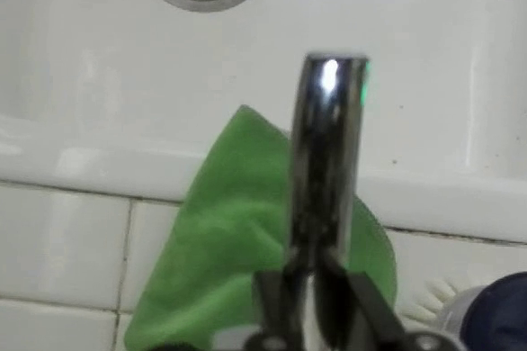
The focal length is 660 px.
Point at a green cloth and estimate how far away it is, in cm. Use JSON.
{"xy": [231, 224], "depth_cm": 30.4}
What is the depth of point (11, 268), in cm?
31.6
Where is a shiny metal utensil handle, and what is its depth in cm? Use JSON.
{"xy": [334, 73], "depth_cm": 15.9}
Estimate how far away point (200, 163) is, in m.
0.33
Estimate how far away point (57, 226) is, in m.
0.32
